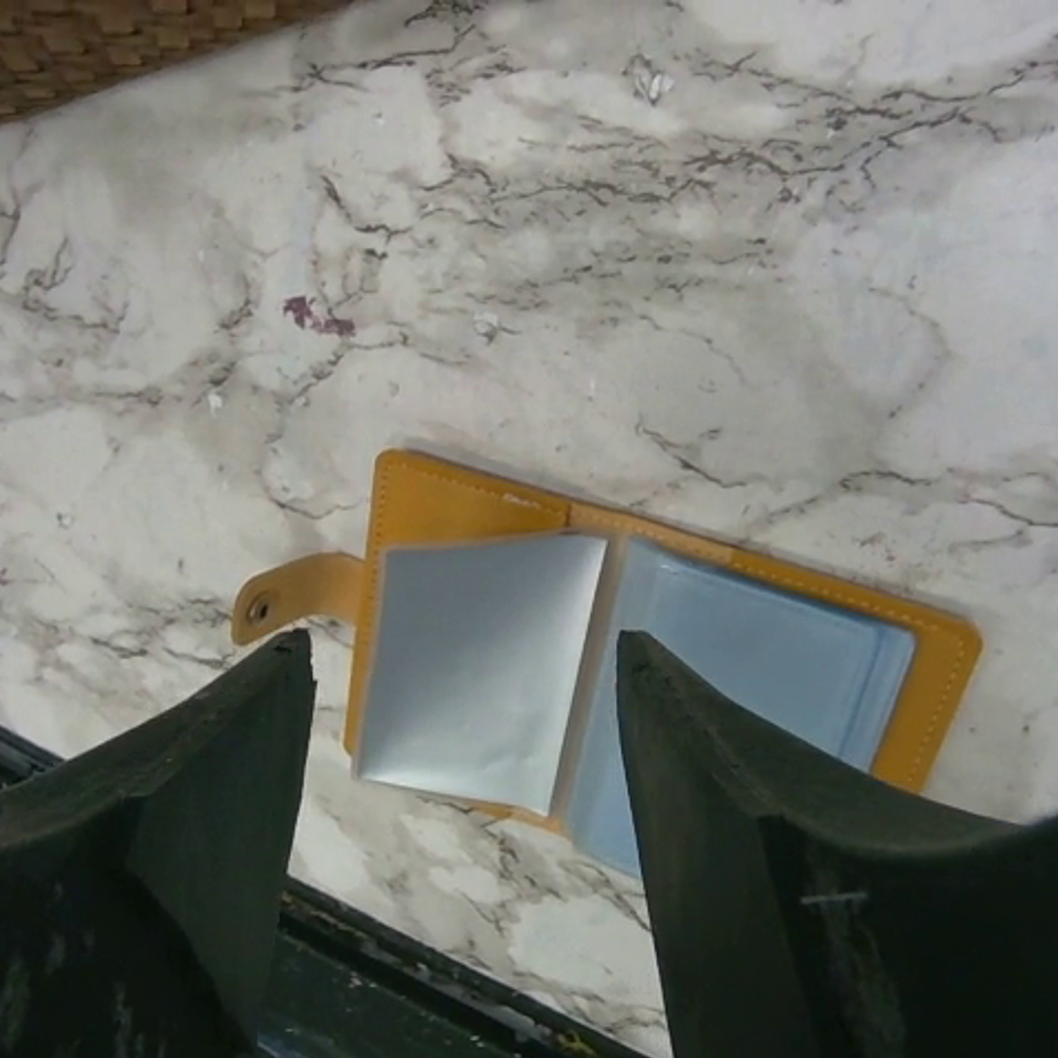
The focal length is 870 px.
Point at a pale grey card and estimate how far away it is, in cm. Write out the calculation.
Position in the image: (480, 631)
Endpoints: (378, 642), (575, 676)
Size in pixels = sqrt((575 - 378)^2 + (676 - 642)^2) = 200 px
Real size: about 5.6 cm
Distance = focal length * real size / size in pixels = 870 * 5.6 / 200 = 24.4 cm
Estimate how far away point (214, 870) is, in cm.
9.6
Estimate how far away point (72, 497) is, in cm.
32.4
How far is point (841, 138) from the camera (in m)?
0.18
